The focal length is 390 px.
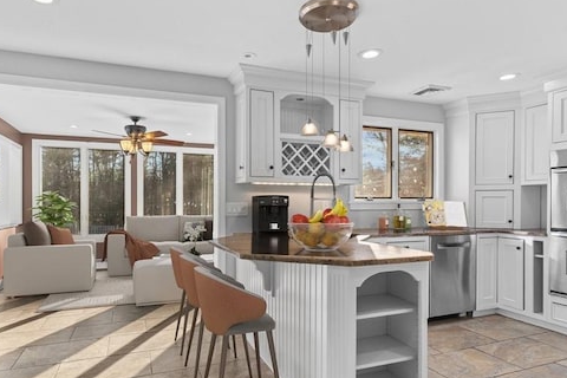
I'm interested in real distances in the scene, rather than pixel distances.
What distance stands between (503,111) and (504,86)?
345 mm

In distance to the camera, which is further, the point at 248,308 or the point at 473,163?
the point at 473,163

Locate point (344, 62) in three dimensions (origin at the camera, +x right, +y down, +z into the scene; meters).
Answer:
(0.54, -1.13, 3.54)

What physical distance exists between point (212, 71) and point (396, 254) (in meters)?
2.52

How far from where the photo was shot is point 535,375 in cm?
271

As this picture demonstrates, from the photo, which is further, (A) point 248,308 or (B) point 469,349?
(B) point 469,349

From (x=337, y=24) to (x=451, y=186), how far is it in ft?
10.1

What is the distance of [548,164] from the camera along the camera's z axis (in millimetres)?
3862

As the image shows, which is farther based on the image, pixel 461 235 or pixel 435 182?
pixel 435 182

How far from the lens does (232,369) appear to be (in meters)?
2.69

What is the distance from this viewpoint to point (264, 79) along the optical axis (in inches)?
147

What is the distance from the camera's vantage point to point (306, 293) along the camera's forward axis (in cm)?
216

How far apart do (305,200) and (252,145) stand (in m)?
0.92

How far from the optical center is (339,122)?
4.07 meters

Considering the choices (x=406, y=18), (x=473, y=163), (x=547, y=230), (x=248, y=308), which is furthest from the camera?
(x=473, y=163)

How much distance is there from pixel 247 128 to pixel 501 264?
3021mm

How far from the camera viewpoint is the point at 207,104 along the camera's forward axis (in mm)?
3835

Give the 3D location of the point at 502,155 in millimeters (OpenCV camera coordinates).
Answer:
(2446, -368, 4457)

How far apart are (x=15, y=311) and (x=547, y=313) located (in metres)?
5.43

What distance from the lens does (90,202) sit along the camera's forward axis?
7.23m

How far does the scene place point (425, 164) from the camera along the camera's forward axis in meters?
5.01

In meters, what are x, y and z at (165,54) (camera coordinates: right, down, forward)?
(-0.99, -1.12, 3.27)

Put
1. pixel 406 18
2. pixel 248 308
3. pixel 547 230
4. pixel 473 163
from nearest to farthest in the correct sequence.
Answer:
pixel 248 308 < pixel 406 18 < pixel 547 230 < pixel 473 163
